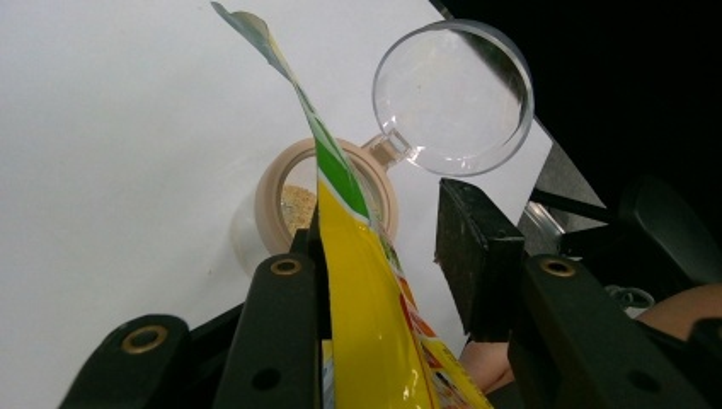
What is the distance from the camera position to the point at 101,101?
0.239 meters

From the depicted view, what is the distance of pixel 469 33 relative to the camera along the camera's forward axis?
0.158 m

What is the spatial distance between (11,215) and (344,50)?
274 millimetres

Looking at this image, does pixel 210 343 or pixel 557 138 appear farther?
pixel 557 138

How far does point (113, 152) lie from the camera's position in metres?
0.236

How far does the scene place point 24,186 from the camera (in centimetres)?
21.1

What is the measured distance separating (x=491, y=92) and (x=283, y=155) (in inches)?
4.21

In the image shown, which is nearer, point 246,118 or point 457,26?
point 457,26

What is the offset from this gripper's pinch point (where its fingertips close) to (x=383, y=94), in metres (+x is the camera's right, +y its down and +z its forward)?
(0.002, -0.059, 0.081)

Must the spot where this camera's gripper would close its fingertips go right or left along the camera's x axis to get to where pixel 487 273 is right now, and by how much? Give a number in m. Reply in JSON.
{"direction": "right", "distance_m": 0.018}

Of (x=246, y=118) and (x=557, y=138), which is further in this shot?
(x=557, y=138)

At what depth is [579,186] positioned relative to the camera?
149.3 cm

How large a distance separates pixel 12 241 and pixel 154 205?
2.80 inches

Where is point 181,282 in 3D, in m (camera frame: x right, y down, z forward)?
(-0.115, 0.050, 0.236)

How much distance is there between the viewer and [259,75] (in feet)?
0.977

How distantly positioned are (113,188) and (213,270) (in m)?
0.080

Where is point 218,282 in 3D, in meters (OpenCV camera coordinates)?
(-0.095, 0.052, 0.247)

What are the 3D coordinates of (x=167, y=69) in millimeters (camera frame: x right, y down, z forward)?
(-139, -98, 265)

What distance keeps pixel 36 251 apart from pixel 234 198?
0.113 metres

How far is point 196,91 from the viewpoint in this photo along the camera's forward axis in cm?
27.1

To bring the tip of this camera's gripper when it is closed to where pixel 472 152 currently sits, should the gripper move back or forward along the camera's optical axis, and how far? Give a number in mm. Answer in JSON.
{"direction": "forward", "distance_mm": 80}

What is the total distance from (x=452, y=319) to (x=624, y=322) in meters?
0.284

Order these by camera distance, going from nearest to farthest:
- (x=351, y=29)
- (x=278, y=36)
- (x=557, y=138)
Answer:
(x=278, y=36) → (x=351, y=29) → (x=557, y=138)

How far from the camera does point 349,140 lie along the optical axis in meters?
0.325

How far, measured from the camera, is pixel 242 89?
28.8 cm

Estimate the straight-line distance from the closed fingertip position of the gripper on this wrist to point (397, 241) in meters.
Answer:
0.213

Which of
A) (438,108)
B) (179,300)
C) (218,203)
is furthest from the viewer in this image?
(218,203)
